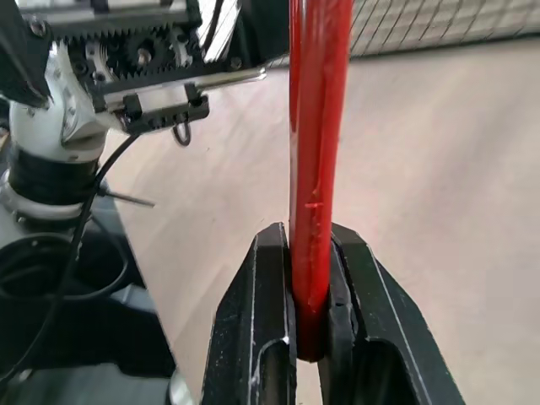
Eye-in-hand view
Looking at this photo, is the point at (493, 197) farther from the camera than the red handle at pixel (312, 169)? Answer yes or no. yes
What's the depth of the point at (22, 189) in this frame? 9.7 inches
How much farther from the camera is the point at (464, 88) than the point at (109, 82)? 1.4 inches
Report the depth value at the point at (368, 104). 8.1 inches
